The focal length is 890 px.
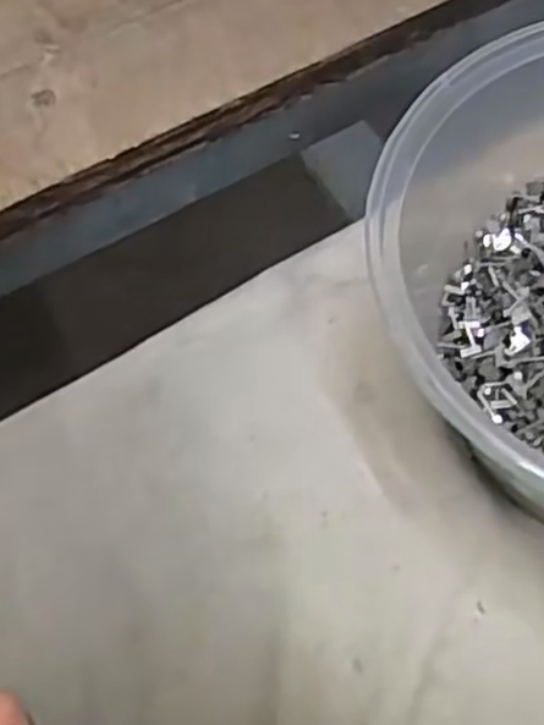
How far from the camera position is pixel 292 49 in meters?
0.29

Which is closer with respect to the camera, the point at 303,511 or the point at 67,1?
the point at 303,511

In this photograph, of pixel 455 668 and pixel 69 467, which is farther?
pixel 69 467

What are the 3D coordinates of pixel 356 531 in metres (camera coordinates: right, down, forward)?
(0.022, 0.044, 0.236)

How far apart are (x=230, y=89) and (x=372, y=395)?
0.358 ft

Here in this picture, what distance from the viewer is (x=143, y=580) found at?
238mm

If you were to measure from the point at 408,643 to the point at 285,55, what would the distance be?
18.3 centimetres

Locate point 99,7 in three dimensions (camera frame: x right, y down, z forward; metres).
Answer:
(-0.060, -0.123, 0.305)

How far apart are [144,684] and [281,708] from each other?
34 millimetres

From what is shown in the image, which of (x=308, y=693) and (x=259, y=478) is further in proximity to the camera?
(x=259, y=478)

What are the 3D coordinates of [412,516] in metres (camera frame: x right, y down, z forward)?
(0.037, 0.040, 0.237)

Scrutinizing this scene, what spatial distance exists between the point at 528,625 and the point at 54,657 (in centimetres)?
11.7

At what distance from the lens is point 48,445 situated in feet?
0.87

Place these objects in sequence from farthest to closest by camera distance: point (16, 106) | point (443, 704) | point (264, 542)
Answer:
point (16, 106) → point (264, 542) → point (443, 704)

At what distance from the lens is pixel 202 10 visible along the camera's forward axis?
11.91 inches

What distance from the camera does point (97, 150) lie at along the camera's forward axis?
0.28 m

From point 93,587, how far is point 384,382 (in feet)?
0.31

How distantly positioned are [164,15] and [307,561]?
18.9 cm

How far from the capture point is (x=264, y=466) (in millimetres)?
248

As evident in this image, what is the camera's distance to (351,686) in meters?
0.22

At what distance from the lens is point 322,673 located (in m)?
0.22

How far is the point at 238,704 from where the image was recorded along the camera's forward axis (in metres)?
0.22

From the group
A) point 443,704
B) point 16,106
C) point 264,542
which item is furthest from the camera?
point 16,106
